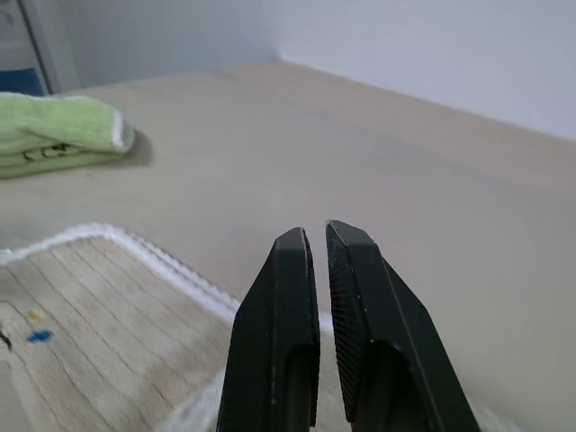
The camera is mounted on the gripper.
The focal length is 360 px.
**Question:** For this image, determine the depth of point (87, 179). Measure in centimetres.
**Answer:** 36.6 cm.

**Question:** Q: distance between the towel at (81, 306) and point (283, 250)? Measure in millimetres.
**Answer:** 191 mm.

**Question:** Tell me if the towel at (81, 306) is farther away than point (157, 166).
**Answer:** No.

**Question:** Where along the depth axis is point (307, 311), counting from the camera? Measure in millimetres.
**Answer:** 64 mm.

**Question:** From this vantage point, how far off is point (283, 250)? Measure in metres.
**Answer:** 0.079 m.

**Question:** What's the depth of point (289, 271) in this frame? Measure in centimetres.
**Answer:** 7.3 cm.

